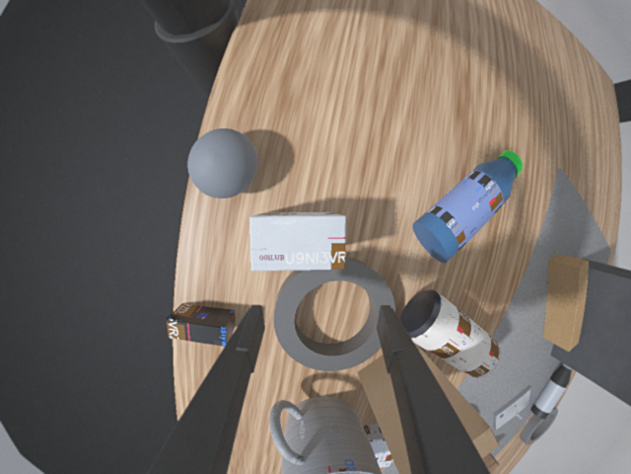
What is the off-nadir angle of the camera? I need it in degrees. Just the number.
9
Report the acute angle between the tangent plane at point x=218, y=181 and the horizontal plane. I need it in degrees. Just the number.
37
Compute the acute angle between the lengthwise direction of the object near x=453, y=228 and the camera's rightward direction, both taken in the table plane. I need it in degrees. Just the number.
38
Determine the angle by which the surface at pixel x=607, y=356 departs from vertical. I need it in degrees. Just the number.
0
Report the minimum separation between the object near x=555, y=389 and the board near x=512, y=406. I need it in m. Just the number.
0.029
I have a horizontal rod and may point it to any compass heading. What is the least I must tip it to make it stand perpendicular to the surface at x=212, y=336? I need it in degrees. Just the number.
90
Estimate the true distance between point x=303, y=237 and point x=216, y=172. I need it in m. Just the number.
0.079
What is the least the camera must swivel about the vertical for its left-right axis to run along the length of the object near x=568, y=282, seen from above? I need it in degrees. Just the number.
75
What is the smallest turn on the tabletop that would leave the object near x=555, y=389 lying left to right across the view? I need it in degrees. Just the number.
68
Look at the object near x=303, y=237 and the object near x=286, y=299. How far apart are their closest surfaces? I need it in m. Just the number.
0.006
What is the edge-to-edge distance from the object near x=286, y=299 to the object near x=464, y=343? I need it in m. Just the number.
0.010
